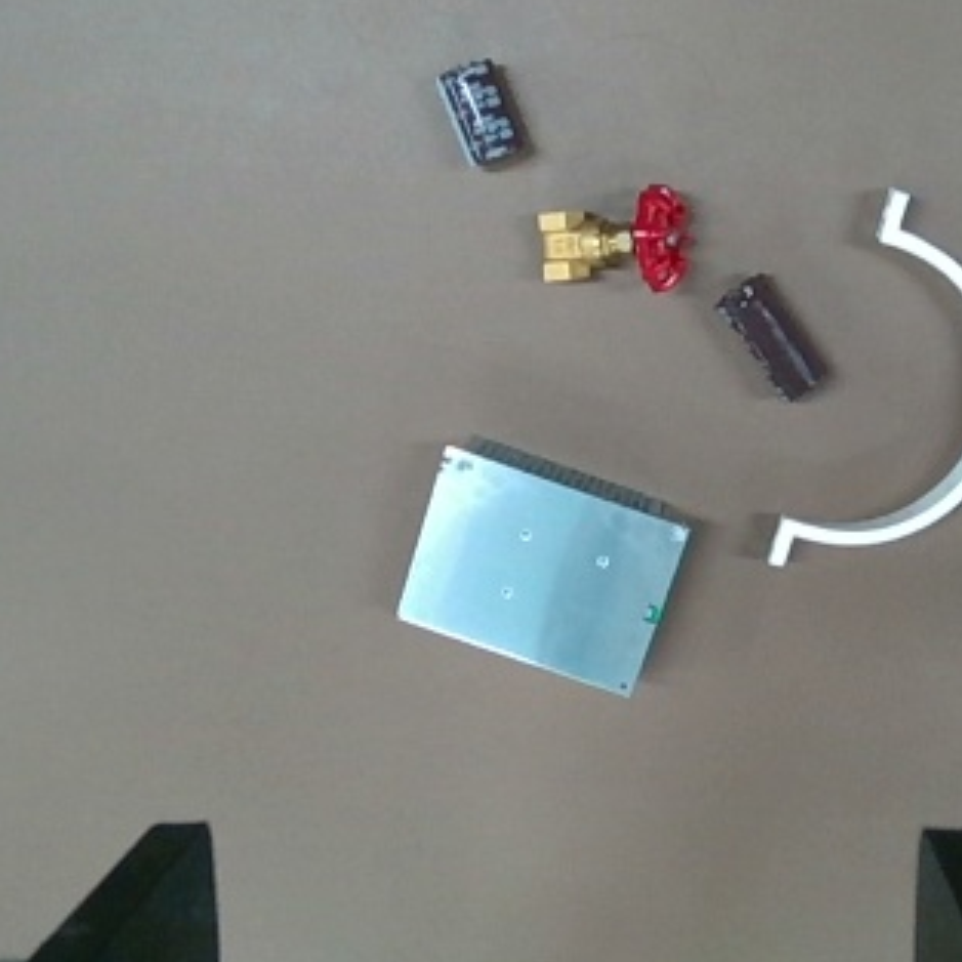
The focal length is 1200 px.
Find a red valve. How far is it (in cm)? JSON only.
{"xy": [662, 228], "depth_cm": 56.9}
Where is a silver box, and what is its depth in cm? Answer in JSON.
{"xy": [545, 567], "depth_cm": 61.1}
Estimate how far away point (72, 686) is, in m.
0.688
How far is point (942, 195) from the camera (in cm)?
59.4
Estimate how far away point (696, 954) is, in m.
0.696
